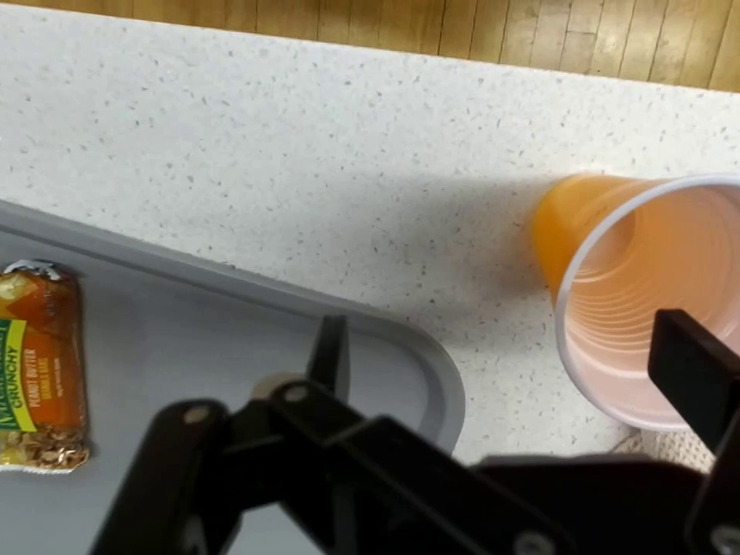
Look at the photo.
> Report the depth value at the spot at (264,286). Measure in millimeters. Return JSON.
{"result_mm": 308}
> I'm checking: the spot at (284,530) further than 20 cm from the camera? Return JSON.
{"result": true}
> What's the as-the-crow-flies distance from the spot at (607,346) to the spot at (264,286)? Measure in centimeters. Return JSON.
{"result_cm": 17.5}
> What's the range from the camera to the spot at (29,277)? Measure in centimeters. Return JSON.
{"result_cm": 30.6}
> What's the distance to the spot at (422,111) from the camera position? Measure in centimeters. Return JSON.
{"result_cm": 28.6}
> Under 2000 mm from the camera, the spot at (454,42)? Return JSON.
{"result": true}
